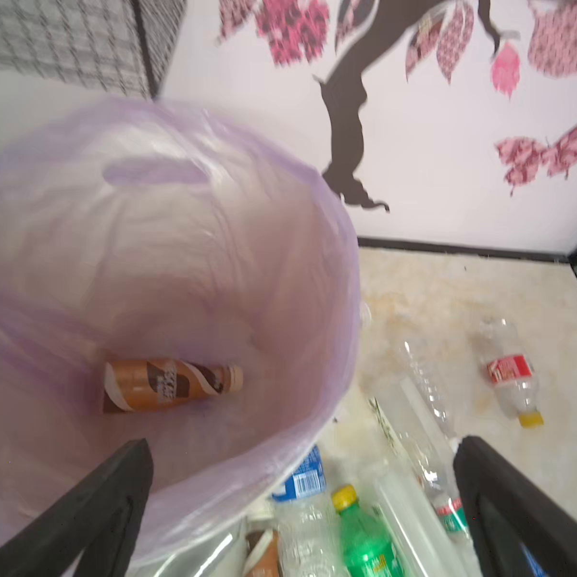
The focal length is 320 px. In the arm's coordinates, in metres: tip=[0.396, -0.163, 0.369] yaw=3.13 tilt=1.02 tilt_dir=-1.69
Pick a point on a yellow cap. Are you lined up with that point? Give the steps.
Yellow cap: pixel (344, 495)
Going straight down, the gripper lands at: (270, 470)
Offset right in the picture ≈ 0.116 m
Offset up in the picture ≈ -0.017 m
Picture right, in the arm's axes = (cos(yaw), sin(yaw)) = (cos(3.13), sin(3.13)) = (-1.000, 0.012)
Picture up, in the arm's axes = (-sin(yaw), cos(yaw)) = (-0.012, -1.000)
Move = offset right * picture right + offset up * picture up = 0.116 * (-1.000, 0.012) + (-0.017) * (-0.012, -1.000) = (-0.116, 0.018) m
Goal = tip + move = (0.396, -0.163) + (-0.116, 0.018) = (0.280, -0.145) m
Distance to move = sqrt((-0.116)^2 + 0.018^2) = 0.117 m
Lined up (within 0.02 m)? 0.117 >= 0.02, so no
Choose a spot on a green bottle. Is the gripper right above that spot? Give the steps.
Green bottle: pixel (370, 559)
Going straight down, the gripper lands at: (270, 470)
Offset right in the picture ≈ 0.135 m
Offset up in the picture ≈ -0.069 m
Picture right, in the arm's axes = (cos(yaw), sin(yaw)) = (cos(3.13), sin(3.13)) = (-1.000, 0.012)
Picture up, in the arm's axes = (-sin(yaw), cos(yaw)) = (-0.012, -1.000)
Move = offset right * picture right + offset up * picture up = 0.135 * (-1.000, 0.012) + (-0.069) * (-0.012, -1.000) = (-0.134, 0.071) m
Goal = tip + move = (0.396, -0.163) + (-0.134, 0.071) = (0.262, -0.092) m
Distance to move = sqrt((-0.134)^2 + 0.071^2) = 0.152 m
Lined up (within 0.02 m)? 0.152 >= 0.02, so no
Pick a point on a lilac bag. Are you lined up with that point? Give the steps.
Lilac bag: pixel (143, 235)
Going straight down, the gripper lands at: (270, 470)
Offset right in the picture ≈ -0.124 m
Offset up in the picture ≈ 0.195 m
Picture right, in the arm's axes = (cos(yaw), sin(yaw)) = (cos(3.13), sin(3.13)) = (-1.000, 0.012)
Picture up, in the arm's axes = (-sin(yaw), cos(yaw)) = (-0.012, -1.000)
Move = offset right * picture right + offset up * picture up = -0.124 * (-1.000, 0.012) + 0.195 * (-0.012, -1.000) = (0.122, -0.196) m
Goal = tip + move = (0.396, -0.163) + (0.122, -0.196) = (0.518, -0.359) m
Distance to move = sqrt(0.122^2 + (-0.196)^2) = 0.231 m
Lined up (within 0.02 m)? 0.231 >= 0.02, so no
